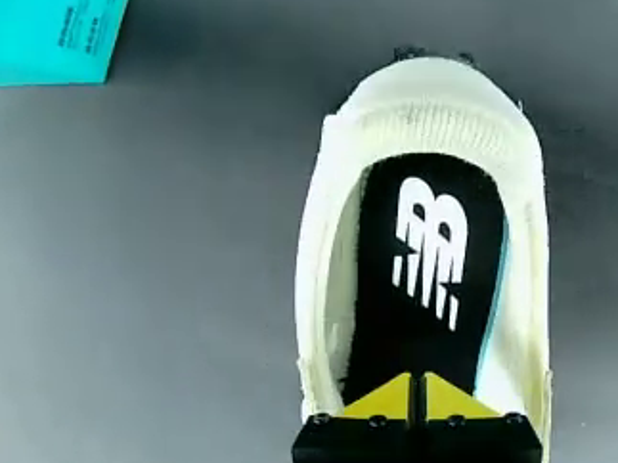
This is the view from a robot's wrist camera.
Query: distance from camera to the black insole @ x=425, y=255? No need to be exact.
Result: About 149 millimetres from the camera.
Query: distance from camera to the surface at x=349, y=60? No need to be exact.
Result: About 179 millimetres from the camera.
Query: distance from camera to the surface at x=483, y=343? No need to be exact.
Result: About 144 millimetres from the camera.
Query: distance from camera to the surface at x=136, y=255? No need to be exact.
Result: About 224 millimetres from the camera.
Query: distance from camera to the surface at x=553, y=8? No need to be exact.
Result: About 151 millimetres from the camera.
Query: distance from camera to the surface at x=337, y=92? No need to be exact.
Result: About 183 millimetres from the camera.
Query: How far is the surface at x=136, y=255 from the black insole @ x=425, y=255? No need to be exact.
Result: They're about 166 millimetres apart.
